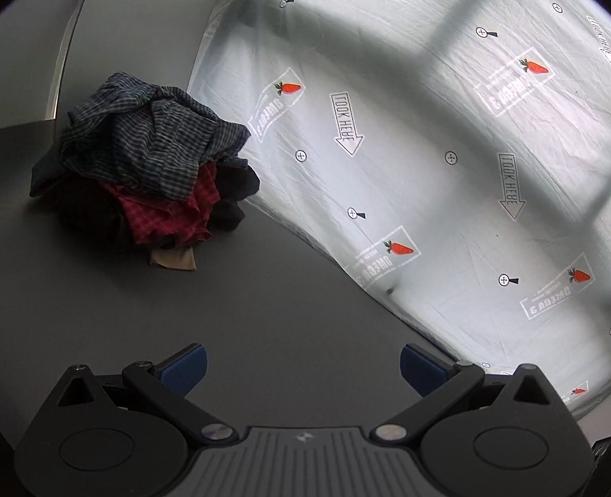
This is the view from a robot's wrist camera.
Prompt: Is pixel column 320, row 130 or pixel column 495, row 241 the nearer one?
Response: Looks like pixel column 495, row 241.

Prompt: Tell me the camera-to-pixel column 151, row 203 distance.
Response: Somewhere near 42.4 centimetres.

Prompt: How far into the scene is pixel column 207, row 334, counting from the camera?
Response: About 42.9 centimetres from the camera.

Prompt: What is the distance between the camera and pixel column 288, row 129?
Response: Somewhere near 72.4 centimetres.

